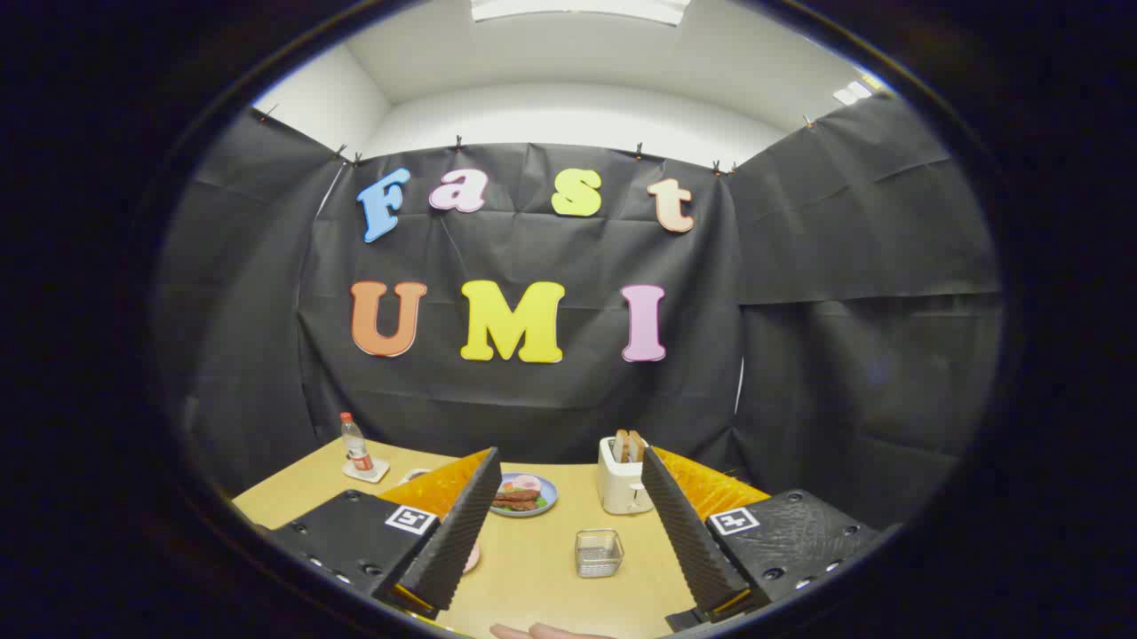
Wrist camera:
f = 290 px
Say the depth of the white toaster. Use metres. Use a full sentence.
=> Looking through the camera, the white toaster is about 0.507 m away.
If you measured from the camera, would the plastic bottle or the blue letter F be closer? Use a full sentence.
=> Of the two, the plastic bottle and the blue letter F, the one nearest the camera is the plastic bottle.
